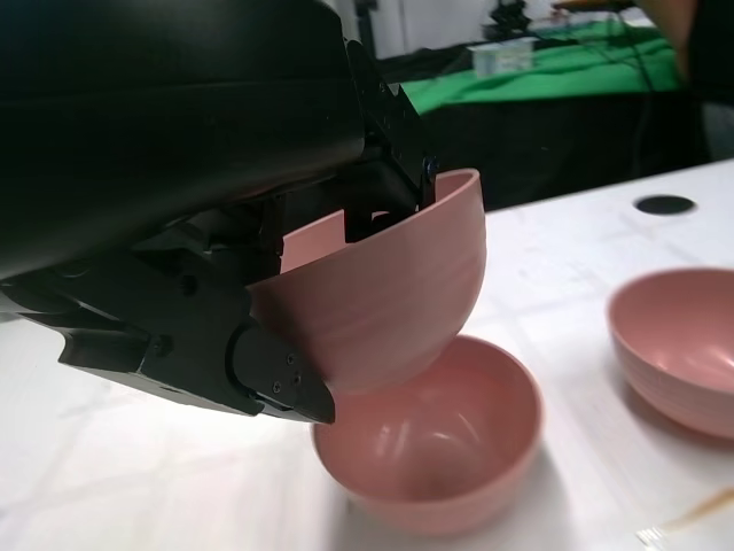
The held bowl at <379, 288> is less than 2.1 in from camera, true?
no
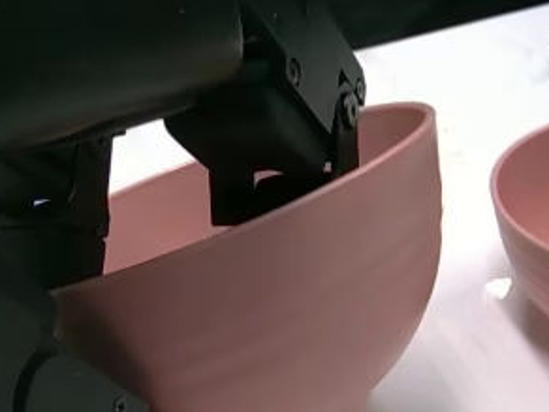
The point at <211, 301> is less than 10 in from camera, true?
yes
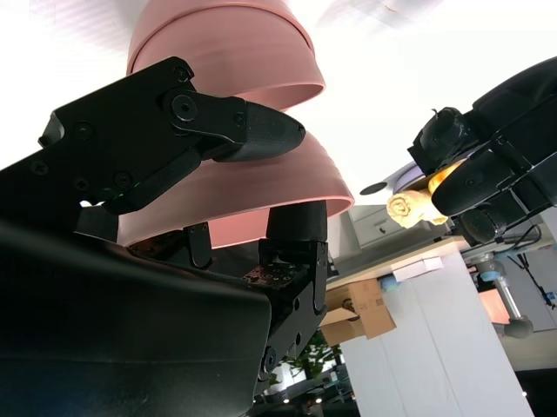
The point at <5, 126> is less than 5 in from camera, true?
no
